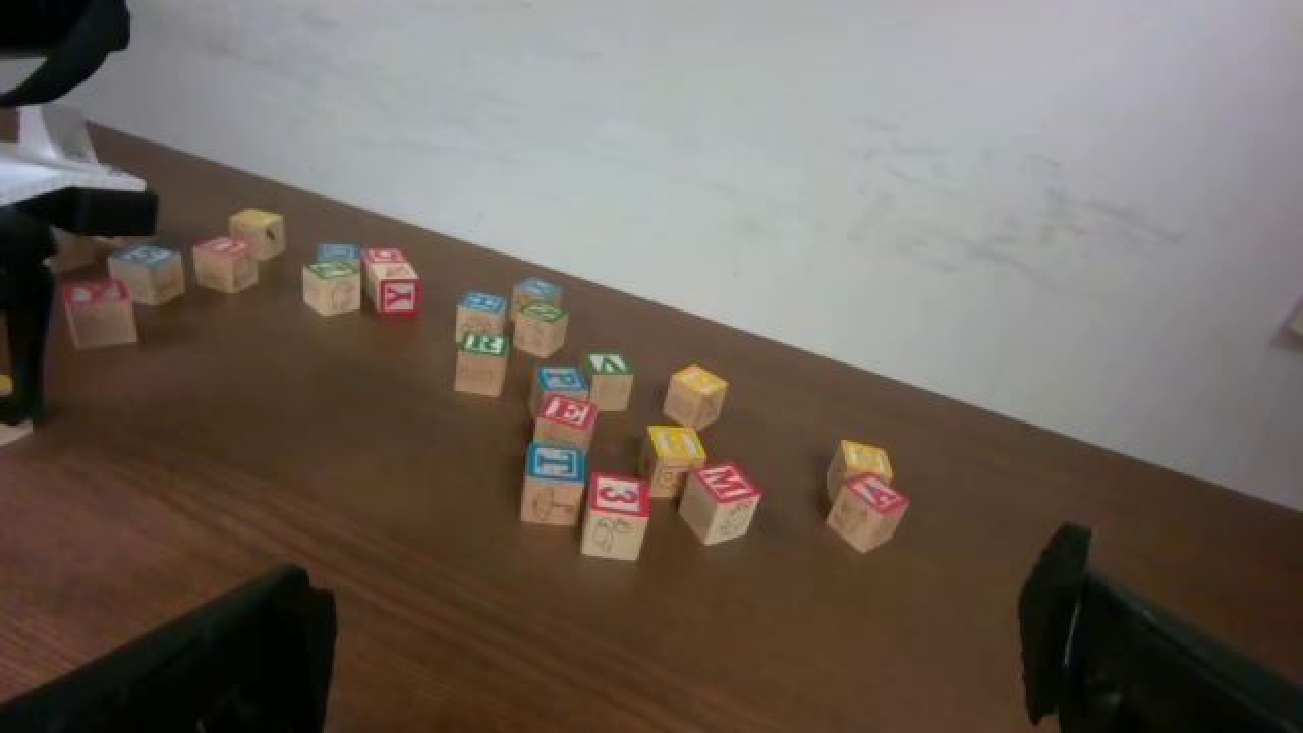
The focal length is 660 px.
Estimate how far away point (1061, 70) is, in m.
0.473
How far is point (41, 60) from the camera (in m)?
0.270
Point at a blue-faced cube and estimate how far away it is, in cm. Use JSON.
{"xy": [481, 308], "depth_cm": 48.5}
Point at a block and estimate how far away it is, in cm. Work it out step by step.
Position in the image: (617, 516)
Endpoints: (610, 556), (622, 478)
Span in the image = √((622 − 610)² + (556 − 478)²) = 79 px
Actual span ≈ 4.0 cm
Distance = focal length × actual span / span in the image = 660 × 4.0 / 79 = 33.4 cm
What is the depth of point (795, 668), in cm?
30.3
